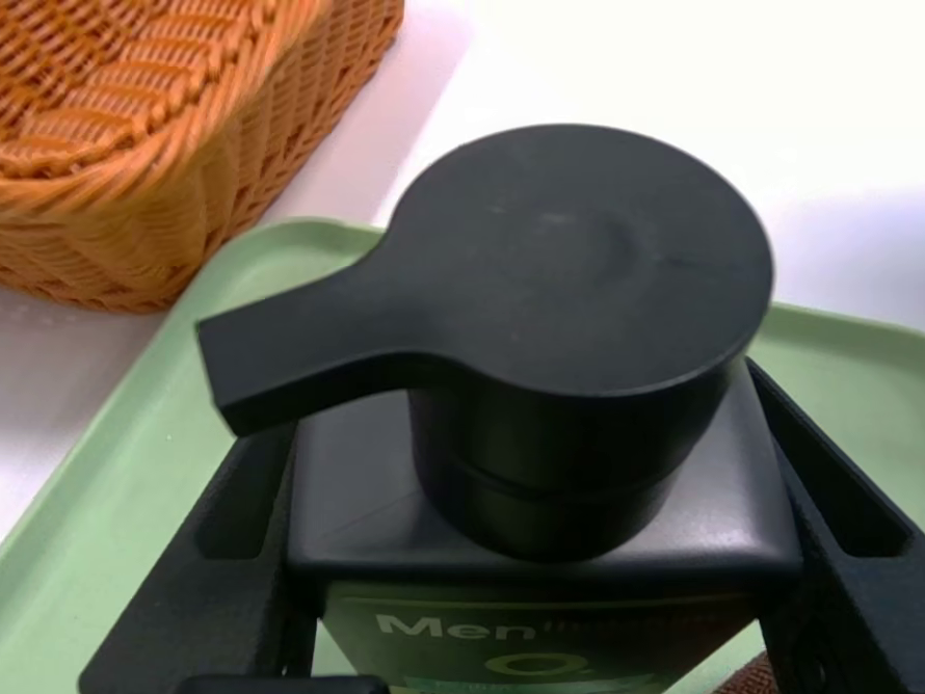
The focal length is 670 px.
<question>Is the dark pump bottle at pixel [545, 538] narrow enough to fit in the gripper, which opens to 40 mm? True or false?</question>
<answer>False.</answer>
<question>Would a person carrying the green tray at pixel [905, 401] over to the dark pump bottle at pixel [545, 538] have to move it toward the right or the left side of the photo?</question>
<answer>Left.</answer>
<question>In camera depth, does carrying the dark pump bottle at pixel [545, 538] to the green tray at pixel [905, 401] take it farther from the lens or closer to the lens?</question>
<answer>Farther.</answer>
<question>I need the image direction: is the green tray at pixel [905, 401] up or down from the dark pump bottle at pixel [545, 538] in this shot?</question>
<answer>Up.</answer>
